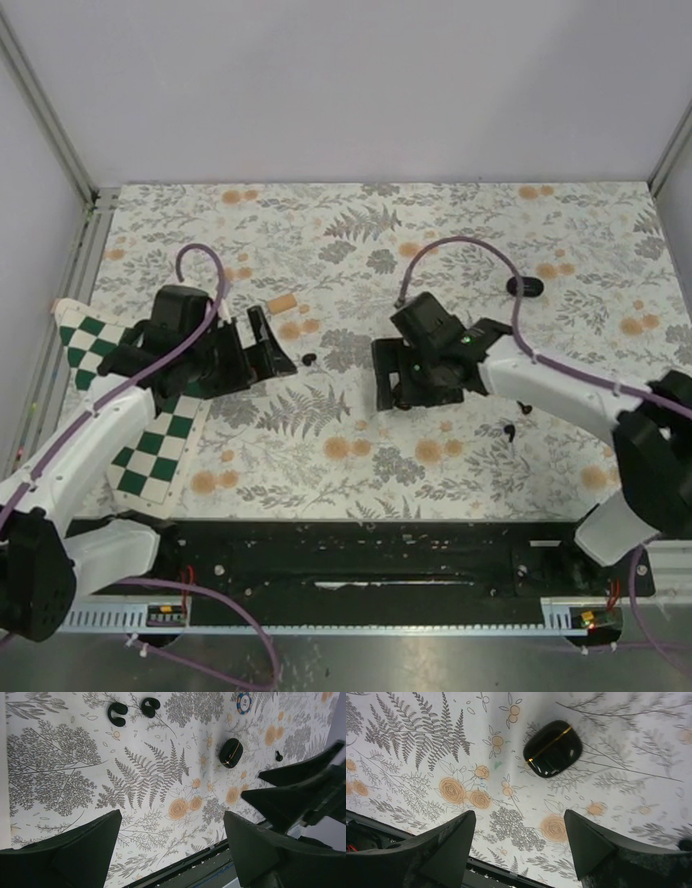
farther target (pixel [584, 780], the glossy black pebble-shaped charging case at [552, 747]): Pixel [584, 780].
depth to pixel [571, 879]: 0.255 metres.
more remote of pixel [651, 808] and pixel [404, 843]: Pixel [651, 808].
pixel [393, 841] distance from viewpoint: 0.328 metres.
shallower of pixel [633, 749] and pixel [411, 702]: Pixel [633, 749].
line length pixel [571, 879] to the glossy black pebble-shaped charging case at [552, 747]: 0.198 metres.
